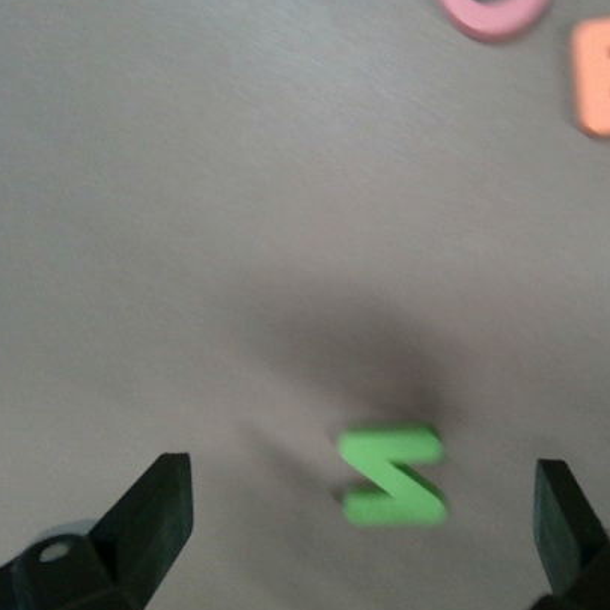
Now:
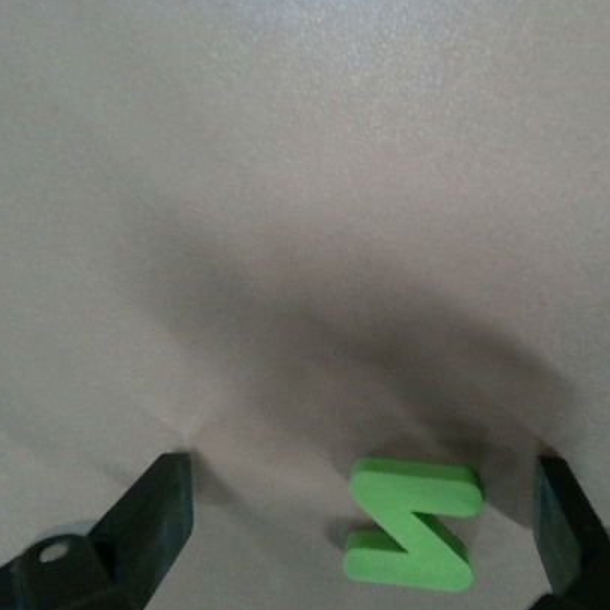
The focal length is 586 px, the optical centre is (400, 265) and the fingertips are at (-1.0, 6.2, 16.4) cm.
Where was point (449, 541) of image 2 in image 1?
[423, 483]
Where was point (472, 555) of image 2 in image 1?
[443, 493]
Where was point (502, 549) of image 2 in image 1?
[465, 484]
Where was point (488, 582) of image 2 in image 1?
[459, 514]
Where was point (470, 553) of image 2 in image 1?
[441, 492]
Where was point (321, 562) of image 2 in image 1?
[320, 508]
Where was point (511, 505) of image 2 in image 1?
[466, 450]
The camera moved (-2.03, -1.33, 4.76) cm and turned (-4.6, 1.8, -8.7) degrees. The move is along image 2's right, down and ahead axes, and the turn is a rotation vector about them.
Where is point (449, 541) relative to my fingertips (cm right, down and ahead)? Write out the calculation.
Same point in image 1: (423, 483)
Lens distortion: small
With the camera's turn undone = (423, 483) rotated by (4.6, -1.8, 8.7) degrees = (375, 431)
Shift in y = 431 − 541 = -110 px
Pixels from centre = 431 − 265 = 166 px
Depth = (focal length × move down − pixels from centre × move ahead) / shift = (586 × (-1.33) − 166 × 4.76) / (-110) = (-779.38 − 790.16) / (-110) = -1569.54 / (-110) = 14.3 cm
Right of the camera = (x − centre x) × depth / focal length = (449 − 400) × 14.3 / 586 = 1.2 cm
Down from the camera = (y − centre y) × depth / focal length = (541 − 265) × 14.3 / 586 = 6.7 cm
Offset = (right, down, depth) − fingertips = (1.2, 6.7, 14.3) − (-1.0, 6.2, 16.4) = (2.2, 0.5, -2.1) cm
Is that point where the fingertips would close? maybe
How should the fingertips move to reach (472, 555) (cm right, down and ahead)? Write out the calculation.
Same point in image 1: (443, 493)
Lens distortion: small
With the camera's turn undone = (443, 493) rotated by (4.6, -1.8, 8.7) degrees = (393, 443)
Shift in y = 443 − 555 = -112 px
Pixels from centre = 443 − 265 = 178 px
Depth = (focal length × move down − pixels from centre × move ahead) / shift = (586 × (-1.33) − 178 × 4.76) / (-112) = (-779.38 − 847.28) / (-112) = -1626.66 / (-112) = 14.5 cm
Right of the camera = (x − centre x) × depth / focal length = (472 − 400) × 14.5 / 586 = 1.8 cm
Down from the camera = (y − centre y) × depth / focal length = (555 − 265) × 14.5 / 586 = 7.2 cm
Offset = (right, down, depth) − fingertips = (1.8, 7.2, 14.5) − (-1.0, 6.2, 16.4) = (2.8, 1.0, -1.9) cm
Is that point where the fingertips would close? maybe
